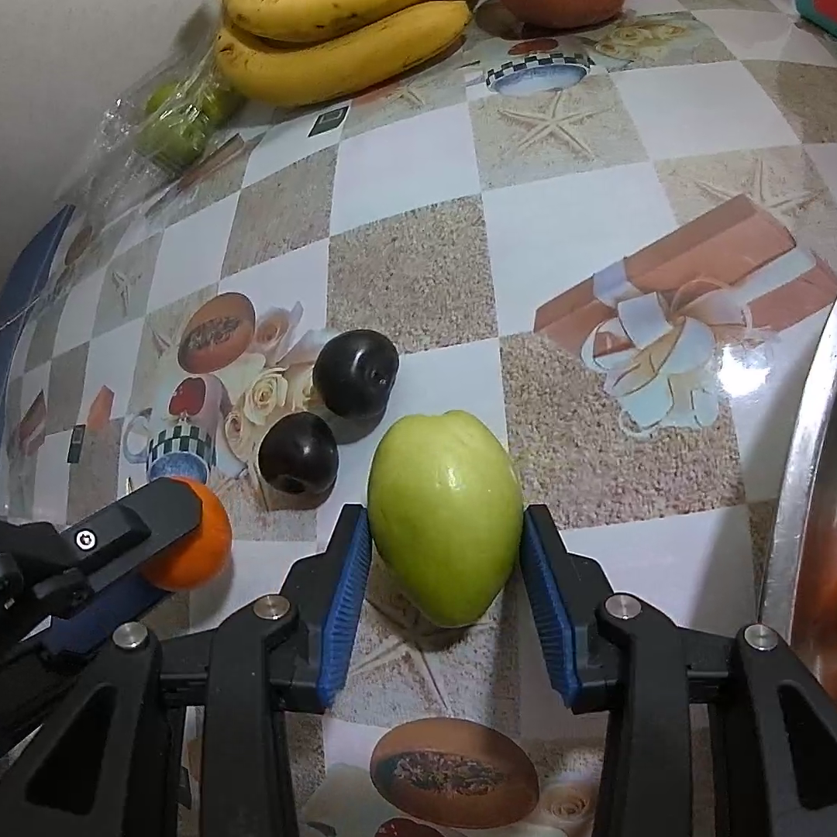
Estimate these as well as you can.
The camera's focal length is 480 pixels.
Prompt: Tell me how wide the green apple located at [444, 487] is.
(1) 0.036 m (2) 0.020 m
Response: 1

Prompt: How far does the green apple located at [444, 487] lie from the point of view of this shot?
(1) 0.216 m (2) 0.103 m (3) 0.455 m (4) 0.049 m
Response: 2

